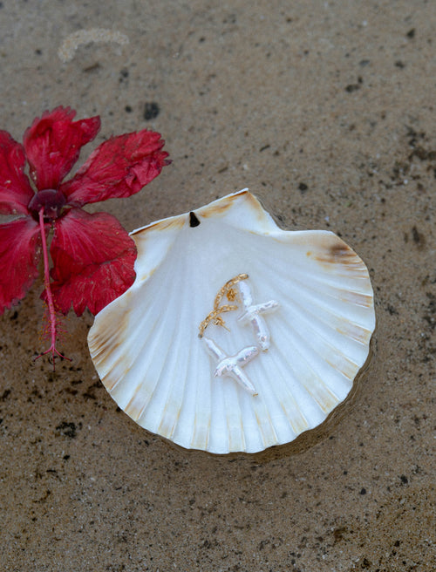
Q: What distance separates the red petal near x=118, y=168 from the camera? Roughly is fine.
A: 35 centimetres
Q: I'd like to know the distance between the red petal near x=118, y=168 and pixel x=251, y=273. Roughly is fine.
A: 7 centimetres
Q: What distance separates the white seashell from the camera? Roughly is fine.
A: 36 centimetres
Q: Find the distance between pixel x=271, y=461 and the camera. Roughly is fine.
A: 37 centimetres
Q: From where this photo was taken, how far away is pixel x=242, y=420? Roughly is fine.
A: 36 centimetres
